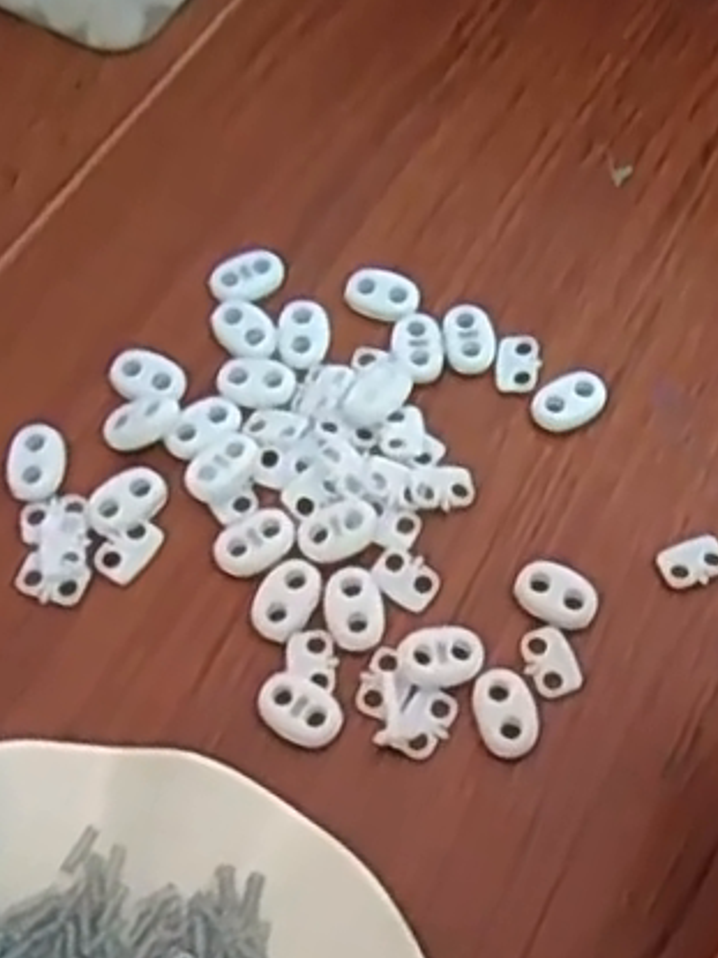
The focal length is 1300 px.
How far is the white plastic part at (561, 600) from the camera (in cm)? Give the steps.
Opposite edges: (515, 578), (597, 612)
Physical size ≈ 2.4 cm
Size in the image = √((597 - 515)² + (612 - 578)²) = 89 px
Distance = focal length × physical size / size in the image = 1300 × 2.4 / 89 = 35.1 cm
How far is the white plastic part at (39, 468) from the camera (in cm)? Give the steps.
Opposite edges: (35, 423), (35, 504)
Physical size ≈ 2.3 cm
Size in the image = 504 - 423 = 81 px
Distance = focal length × physical size / size in the image = 1300 × 2.3 / 81 = 36.9 cm
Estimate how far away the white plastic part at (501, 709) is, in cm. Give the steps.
Opposite edges: (505, 668), (505, 761)
Physical size ≈ 2.4 cm
Size in the image = 761 - 668 = 93 px
Distance = focal length × physical size / size in the image = 1300 × 2.4 / 93 = 33.5 cm
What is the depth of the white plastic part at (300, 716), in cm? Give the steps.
Opposite edges: (261, 687), (339, 734)
Physical size ≈ 2.3 cm
Size in the image = √((339 - 261)² + (734 - 687)²) = 91 px
Distance = focal length × physical size / size in the image = 1300 × 2.3 / 91 = 32.9 cm
